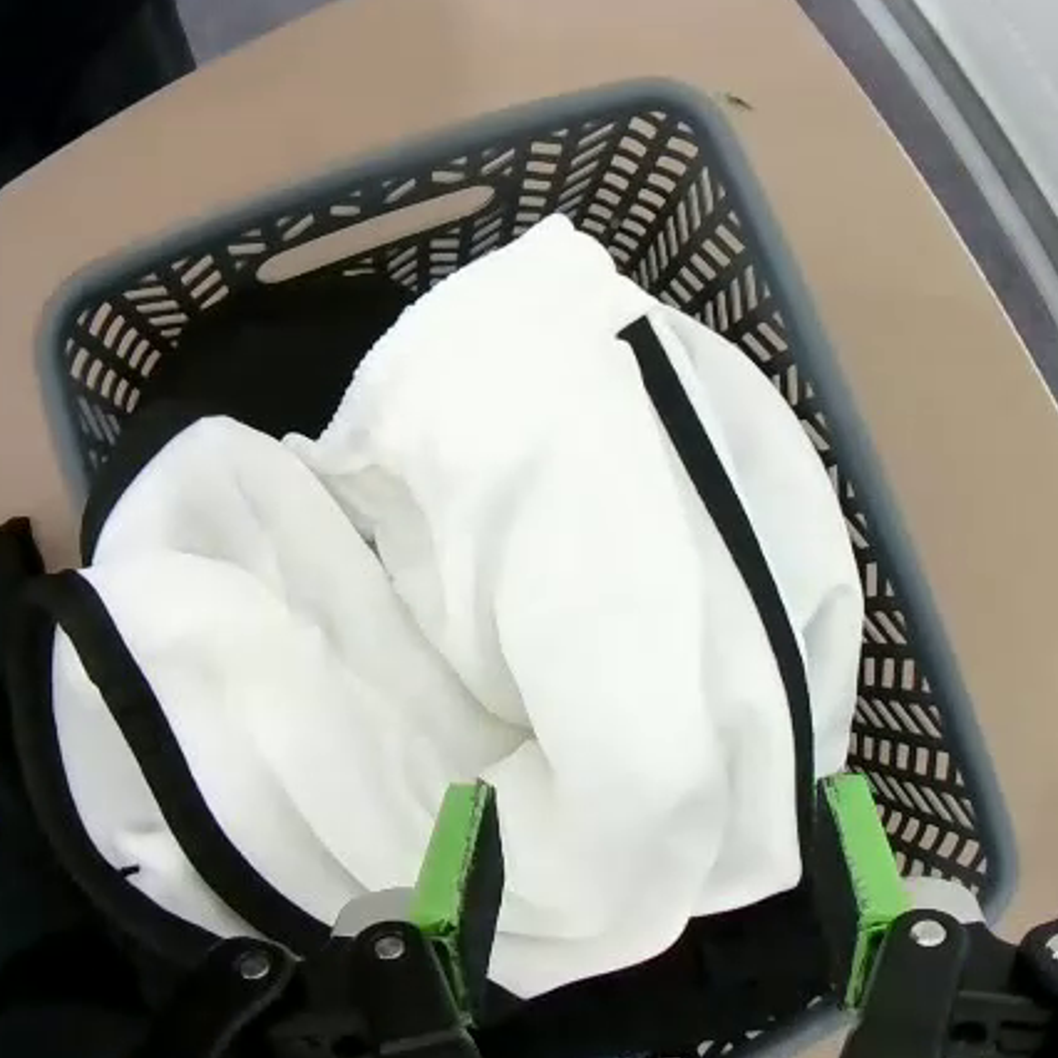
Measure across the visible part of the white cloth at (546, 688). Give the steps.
Real span ~ 15.9 cm
Edge pixels: (360, 365), (682, 925)
Span in the image = sqrt((682 - 360)**2 + (925 - 365)**2) = 646 px
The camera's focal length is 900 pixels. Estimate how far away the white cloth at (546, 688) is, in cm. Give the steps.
Depth = focal length * real span / span in the image = 900 * 15.9 / 646 = 22.2 cm
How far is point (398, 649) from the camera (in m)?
0.200
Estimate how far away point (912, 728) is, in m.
0.301
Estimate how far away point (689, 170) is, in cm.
27.8
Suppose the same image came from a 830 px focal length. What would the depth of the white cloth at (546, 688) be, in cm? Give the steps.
Depth = focal length * real span / span in the image = 830 * 15.9 / 646 = 20.4 cm
